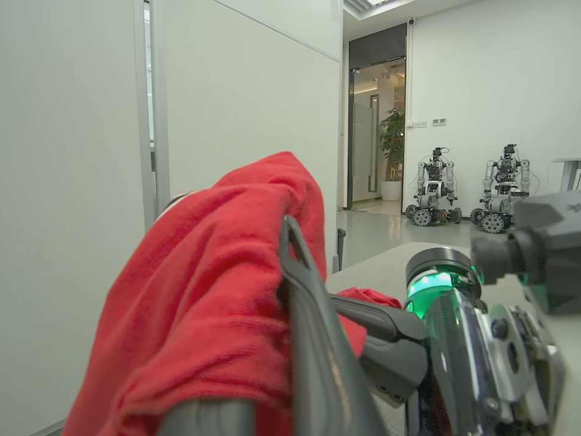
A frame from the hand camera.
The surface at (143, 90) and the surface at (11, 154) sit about 349 mm from each other.
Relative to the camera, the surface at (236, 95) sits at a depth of 1005 mm.
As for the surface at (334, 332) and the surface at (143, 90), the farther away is the surface at (143, 90).
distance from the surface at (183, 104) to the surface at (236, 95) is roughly 222 mm
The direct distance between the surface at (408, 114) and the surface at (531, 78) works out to 1321 mm.
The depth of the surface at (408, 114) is 4110 mm.
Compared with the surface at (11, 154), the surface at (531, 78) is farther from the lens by 2675 mm.
